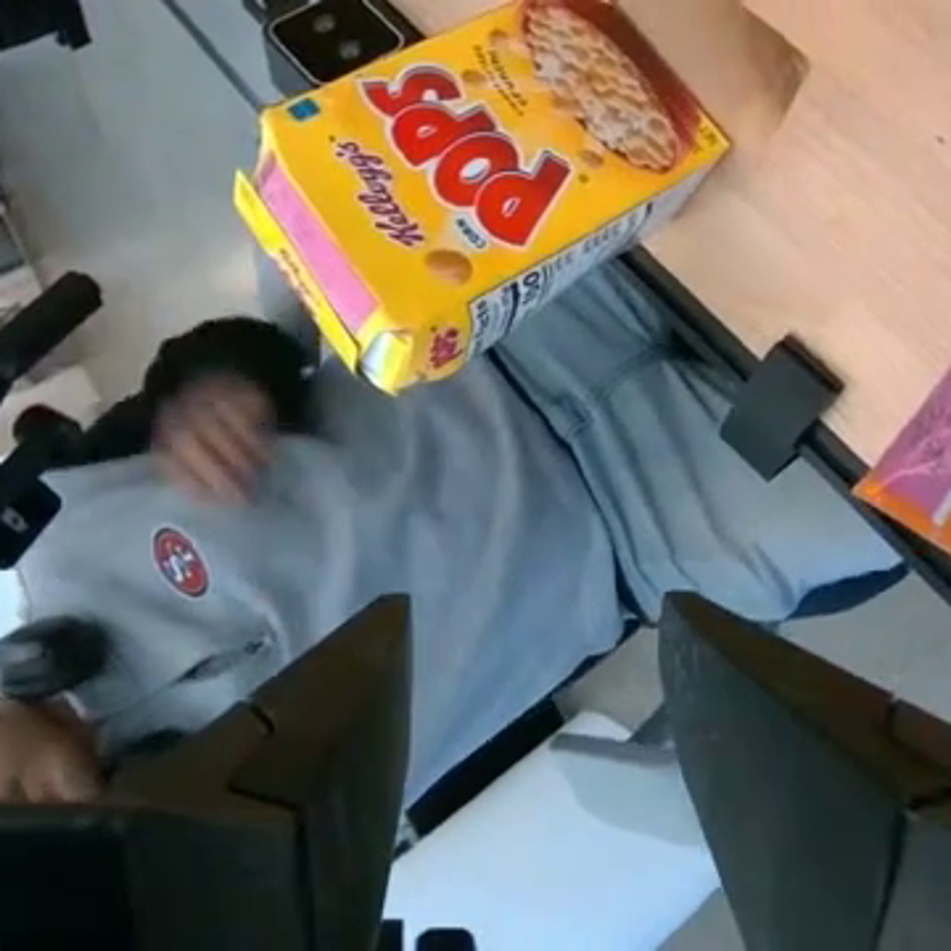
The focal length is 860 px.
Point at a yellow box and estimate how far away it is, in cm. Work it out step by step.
Position in the image: (490, 159)
Edge pixels: (394, 54), (562, 288)
Size in pixels = √((562 − 394)² + (288 − 54)²) = 288 px
Real size ≈ 7.8 cm
Depth = focal length × real size ÷ size in pixels = 860 × 7.8 ÷ 288 = 23.3 cm
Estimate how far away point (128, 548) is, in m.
0.578
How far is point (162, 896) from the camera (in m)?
0.037
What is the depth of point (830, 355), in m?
0.261
